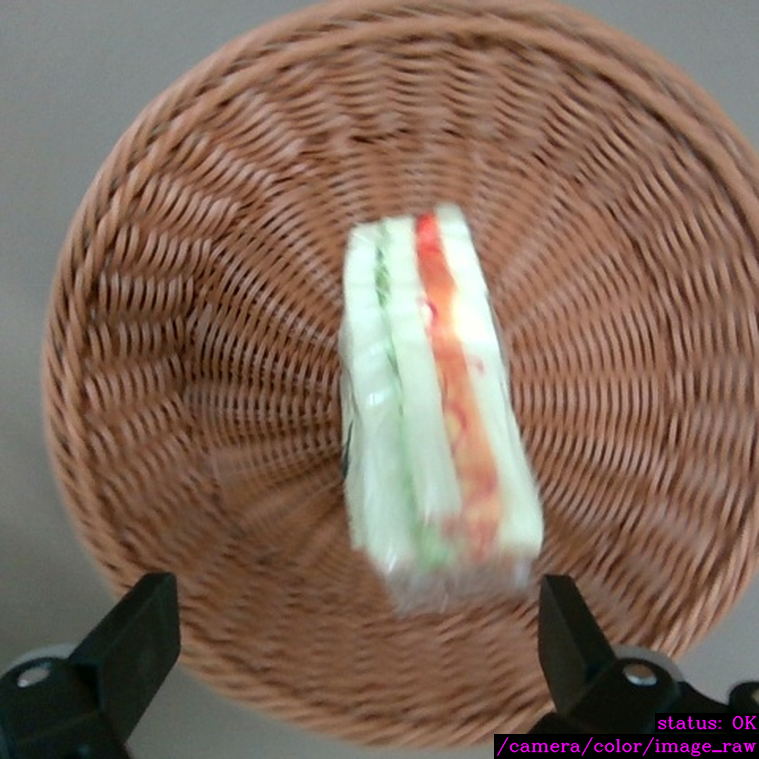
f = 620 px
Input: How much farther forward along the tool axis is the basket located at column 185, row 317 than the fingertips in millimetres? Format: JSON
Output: {"estimate_mm": 115}
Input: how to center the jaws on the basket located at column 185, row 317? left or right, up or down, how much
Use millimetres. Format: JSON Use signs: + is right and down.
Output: {"right_mm": -84, "down_mm": -65}
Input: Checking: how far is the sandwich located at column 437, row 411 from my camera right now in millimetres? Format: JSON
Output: {"estimate_mm": 181}
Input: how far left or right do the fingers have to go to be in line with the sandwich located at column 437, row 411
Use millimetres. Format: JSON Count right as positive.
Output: {"right_mm": 21}
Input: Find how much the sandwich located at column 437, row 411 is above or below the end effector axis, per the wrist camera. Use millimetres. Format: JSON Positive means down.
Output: {"down_mm": -42}
